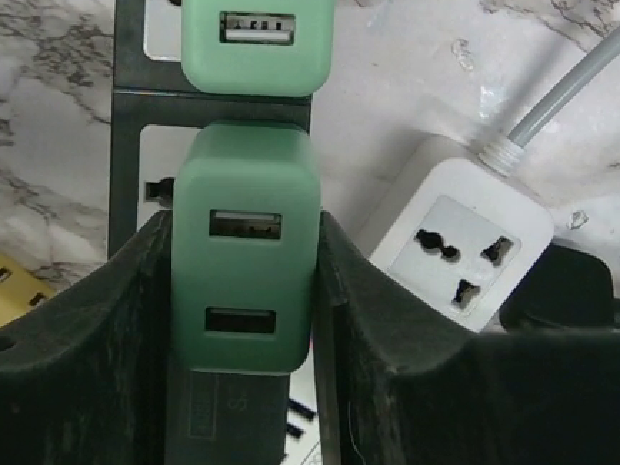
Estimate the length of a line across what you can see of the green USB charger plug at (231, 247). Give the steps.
Physical size ≈ 2.6 cm
Edges: (173, 245), (316, 250)
Size in pixels = sqrt((316 - 173)^2 + (250 - 245)^2) = 143 px
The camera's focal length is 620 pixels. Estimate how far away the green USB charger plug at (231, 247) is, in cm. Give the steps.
Distance = focal length * physical size / size in pixels = 620 * 2.6 / 143 = 11.3 cm
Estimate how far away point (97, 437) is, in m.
0.076
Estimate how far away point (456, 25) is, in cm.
22.6
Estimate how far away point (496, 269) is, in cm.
21.3
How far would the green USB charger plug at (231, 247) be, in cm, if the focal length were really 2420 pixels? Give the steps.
Distance = focal length * physical size / size in pixels = 2420 * 2.6 / 143 = 44.0 cm
